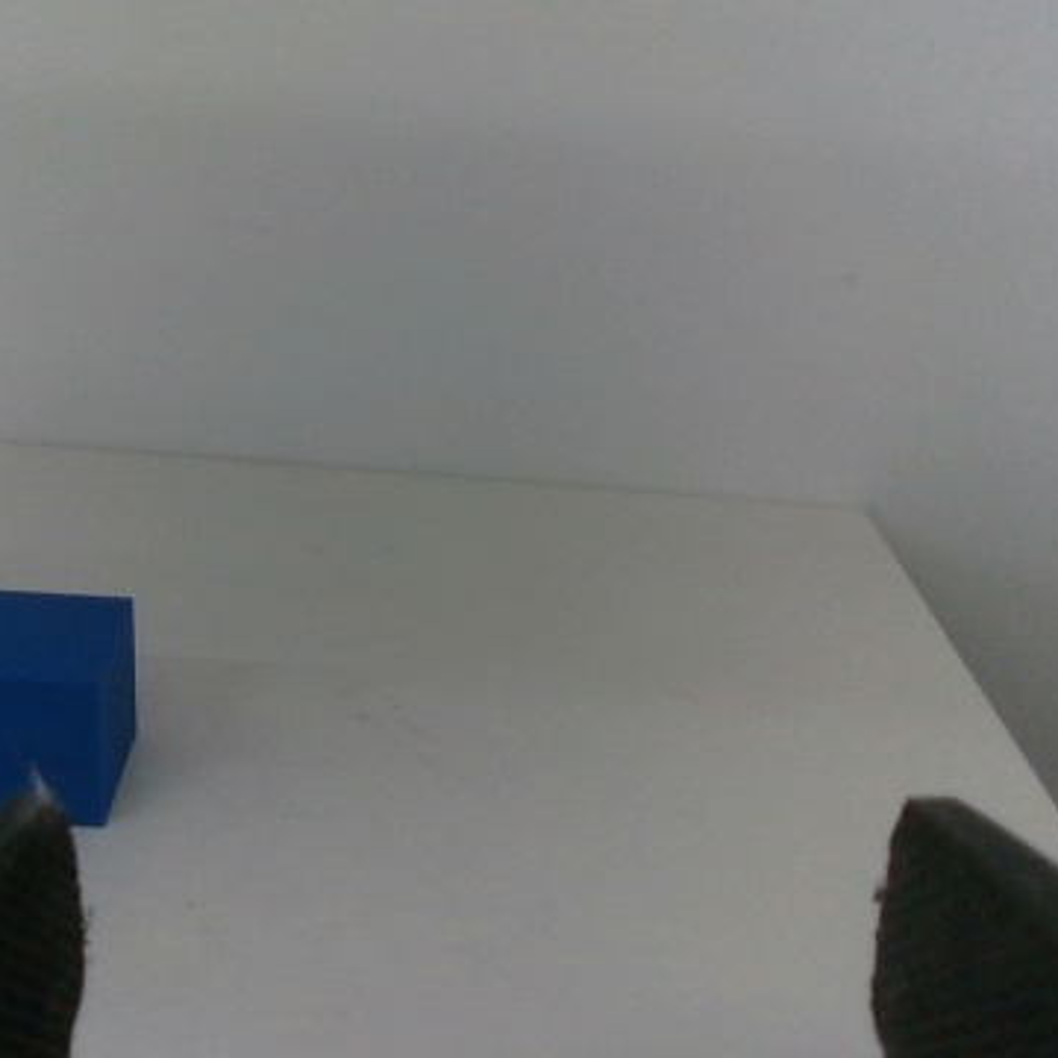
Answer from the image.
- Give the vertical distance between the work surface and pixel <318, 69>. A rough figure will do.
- 7 in
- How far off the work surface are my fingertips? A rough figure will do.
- 7 in
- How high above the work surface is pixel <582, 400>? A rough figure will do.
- 2 in
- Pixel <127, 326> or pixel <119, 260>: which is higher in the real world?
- pixel <119, 260>
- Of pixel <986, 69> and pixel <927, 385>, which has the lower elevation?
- pixel <927, 385>
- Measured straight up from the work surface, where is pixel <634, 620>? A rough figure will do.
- 0 in
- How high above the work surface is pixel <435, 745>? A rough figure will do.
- 0 in
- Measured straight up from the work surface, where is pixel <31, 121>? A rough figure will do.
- 6 in
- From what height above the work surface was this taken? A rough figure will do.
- 10 in
